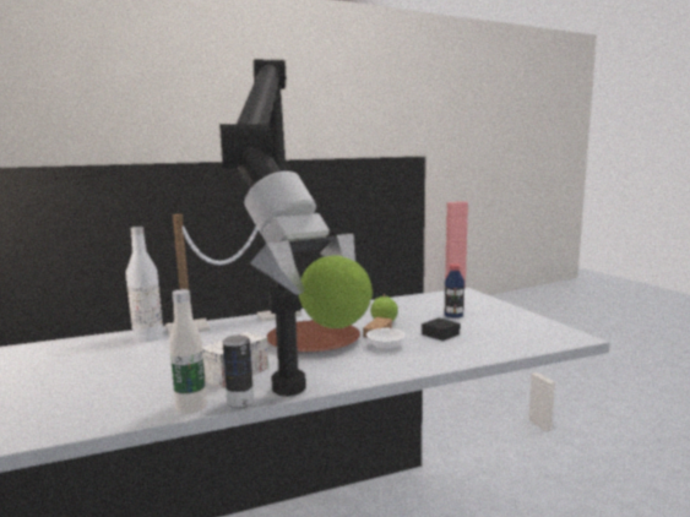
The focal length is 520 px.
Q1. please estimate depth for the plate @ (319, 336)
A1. Roughly 4.5 feet

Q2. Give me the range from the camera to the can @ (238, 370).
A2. Roughly 3.2 feet

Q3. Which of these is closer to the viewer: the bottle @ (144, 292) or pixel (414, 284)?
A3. The bottle @ (144, 292)

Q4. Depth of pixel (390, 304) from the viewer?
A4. Roughly 4.8 feet

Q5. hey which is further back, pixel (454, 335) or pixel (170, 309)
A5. Pixel (170, 309)

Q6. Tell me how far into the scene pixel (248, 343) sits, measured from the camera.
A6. Roughly 3.2 feet

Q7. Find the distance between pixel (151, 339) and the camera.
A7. Roughly 4.5 feet

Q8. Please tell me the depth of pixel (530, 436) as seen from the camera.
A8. Roughly 8.5 feet

